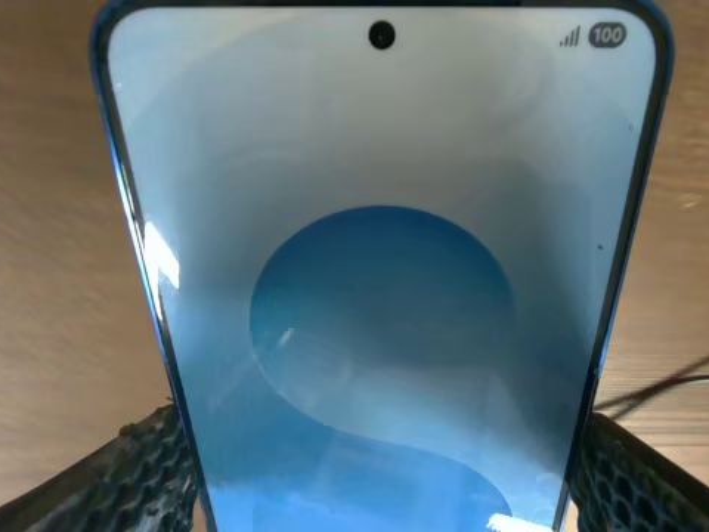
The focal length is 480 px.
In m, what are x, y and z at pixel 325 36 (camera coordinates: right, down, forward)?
(-0.004, -0.031, 0.064)

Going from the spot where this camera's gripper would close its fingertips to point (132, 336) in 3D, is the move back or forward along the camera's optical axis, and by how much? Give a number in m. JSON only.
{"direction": "forward", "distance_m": 0.126}

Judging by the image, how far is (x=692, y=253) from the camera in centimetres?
26.3

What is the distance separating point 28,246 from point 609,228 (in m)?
0.215

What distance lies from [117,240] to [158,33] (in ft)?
0.530

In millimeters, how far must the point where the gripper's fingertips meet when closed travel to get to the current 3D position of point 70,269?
172

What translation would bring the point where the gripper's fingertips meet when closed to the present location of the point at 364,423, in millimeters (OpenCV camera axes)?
(-5, -4, -5)

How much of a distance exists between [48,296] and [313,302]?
177 millimetres

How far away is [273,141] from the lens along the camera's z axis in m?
0.071

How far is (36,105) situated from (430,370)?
0.610 ft

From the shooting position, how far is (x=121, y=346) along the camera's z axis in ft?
0.728

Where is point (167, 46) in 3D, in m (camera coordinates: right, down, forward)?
(-0.025, -0.029, 0.066)

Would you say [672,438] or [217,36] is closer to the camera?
[217,36]

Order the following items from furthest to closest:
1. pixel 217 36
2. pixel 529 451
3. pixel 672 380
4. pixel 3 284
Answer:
pixel 672 380
pixel 3 284
pixel 529 451
pixel 217 36

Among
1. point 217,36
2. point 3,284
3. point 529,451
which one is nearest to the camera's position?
point 217,36

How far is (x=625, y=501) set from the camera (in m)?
0.072

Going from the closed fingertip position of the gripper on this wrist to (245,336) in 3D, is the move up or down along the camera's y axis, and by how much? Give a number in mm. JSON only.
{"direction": "up", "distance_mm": 22}

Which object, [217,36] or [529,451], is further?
[529,451]

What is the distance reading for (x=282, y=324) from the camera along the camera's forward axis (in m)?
0.083

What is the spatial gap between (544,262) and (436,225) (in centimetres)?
1.9

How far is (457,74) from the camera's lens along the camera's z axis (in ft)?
0.213

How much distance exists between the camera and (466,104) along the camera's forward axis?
6.6cm

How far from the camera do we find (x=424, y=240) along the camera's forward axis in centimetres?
7.6

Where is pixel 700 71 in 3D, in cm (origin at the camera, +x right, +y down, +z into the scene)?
(17.9, -10.0, 23.1)

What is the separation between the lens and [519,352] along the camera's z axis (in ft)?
0.270

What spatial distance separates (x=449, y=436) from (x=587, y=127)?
0.196 feet
